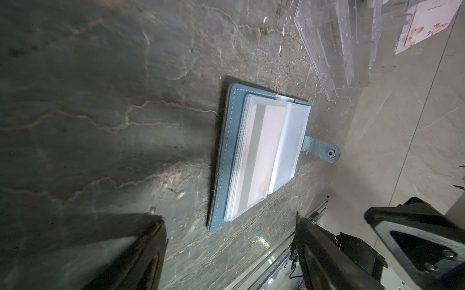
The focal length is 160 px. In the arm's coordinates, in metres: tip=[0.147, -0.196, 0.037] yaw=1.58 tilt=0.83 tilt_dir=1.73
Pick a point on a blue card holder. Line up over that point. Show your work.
Blue card holder: pixel (325, 150)
Going straight down, the gripper lands at: (198, 204)
Gap right in the picture ≈ 0.175 m
Gap up in the picture ≈ -0.009 m, ignoring height (the point only appears above the landing spot because of the viewpoint)
Picture right, in the arm's axes = (cos(yaw), sin(yaw)) = (cos(1.58), sin(1.58)) = (-0.009, 1.000)
Picture up, in the arm's axes = (-sin(yaw), cos(yaw)) = (-1.000, -0.009)
Move = gap right × picture right + gap up × picture up = 0.175 × (-0.009, 1.000) + (-0.009) × (-1.000, -0.009) = (0.007, 0.175) m
New position = tip + move = (0.147, -0.196) + (0.007, 0.175) = (0.154, -0.021) m
Distance to move = √(0.007² + 0.175²) = 0.175 m
Already lined up (within 0.02 m)? 0.175 ≥ 0.02, so no
